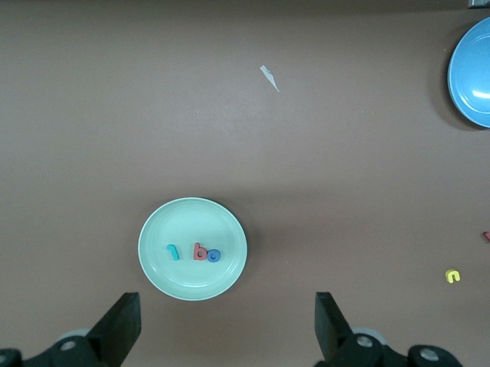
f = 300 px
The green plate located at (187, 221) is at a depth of 55.3cm.
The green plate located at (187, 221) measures 19.7cm across.
